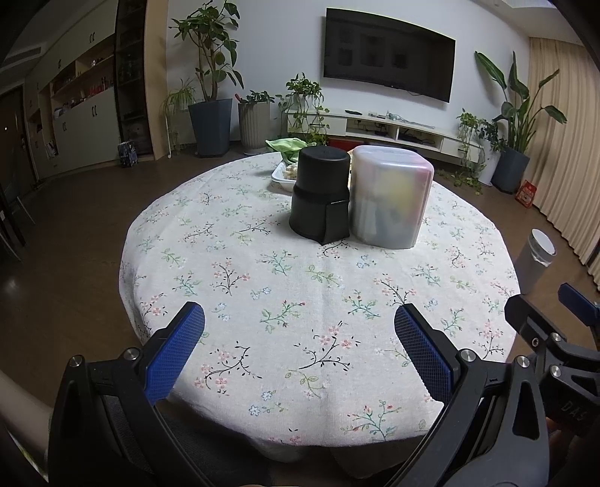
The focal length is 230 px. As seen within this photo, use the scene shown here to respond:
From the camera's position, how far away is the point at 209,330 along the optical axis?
0.671 feet

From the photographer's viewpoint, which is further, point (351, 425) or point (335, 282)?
point (335, 282)

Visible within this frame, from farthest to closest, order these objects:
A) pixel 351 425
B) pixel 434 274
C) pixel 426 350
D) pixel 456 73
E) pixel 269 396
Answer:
pixel 456 73
pixel 434 274
pixel 269 396
pixel 351 425
pixel 426 350

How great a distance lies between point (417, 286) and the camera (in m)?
0.258

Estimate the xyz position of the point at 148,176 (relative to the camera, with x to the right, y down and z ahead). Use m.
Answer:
(-1.338, -0.562, 1.710)

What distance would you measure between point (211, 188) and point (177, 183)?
140.1 centimetres

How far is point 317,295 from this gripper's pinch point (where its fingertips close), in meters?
0.122

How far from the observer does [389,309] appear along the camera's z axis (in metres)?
0.232

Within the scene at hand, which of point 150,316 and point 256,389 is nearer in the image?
point 256,389

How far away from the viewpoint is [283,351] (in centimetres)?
19.3

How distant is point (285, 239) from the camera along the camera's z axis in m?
0.322

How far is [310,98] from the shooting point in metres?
1.718

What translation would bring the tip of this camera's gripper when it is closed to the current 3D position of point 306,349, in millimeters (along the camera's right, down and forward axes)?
(8, 66, 65)

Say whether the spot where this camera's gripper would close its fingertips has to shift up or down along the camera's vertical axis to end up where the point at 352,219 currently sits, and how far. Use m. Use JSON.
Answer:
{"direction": "up", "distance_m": 0.063}

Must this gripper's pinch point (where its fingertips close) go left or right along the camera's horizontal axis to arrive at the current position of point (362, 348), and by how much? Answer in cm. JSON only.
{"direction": "right", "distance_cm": 6.2}

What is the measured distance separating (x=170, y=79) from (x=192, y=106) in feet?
2.451

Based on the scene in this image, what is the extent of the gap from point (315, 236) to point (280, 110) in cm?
190.9

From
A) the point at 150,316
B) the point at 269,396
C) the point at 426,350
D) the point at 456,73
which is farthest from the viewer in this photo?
the point at 456,73

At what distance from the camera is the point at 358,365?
181 millimetres

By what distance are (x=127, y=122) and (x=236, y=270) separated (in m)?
2.708

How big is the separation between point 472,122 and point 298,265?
2508 millimetres

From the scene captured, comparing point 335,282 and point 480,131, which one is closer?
point 335,282

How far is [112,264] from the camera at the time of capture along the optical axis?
2.953 feet

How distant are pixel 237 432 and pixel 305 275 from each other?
0.187 metres

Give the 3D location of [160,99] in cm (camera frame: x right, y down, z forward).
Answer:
(-145.8, -148.6, 179.7)

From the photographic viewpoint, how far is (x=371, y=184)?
271 mm

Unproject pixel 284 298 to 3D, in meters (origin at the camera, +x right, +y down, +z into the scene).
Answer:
(-0.015, 0.064, 0.243)
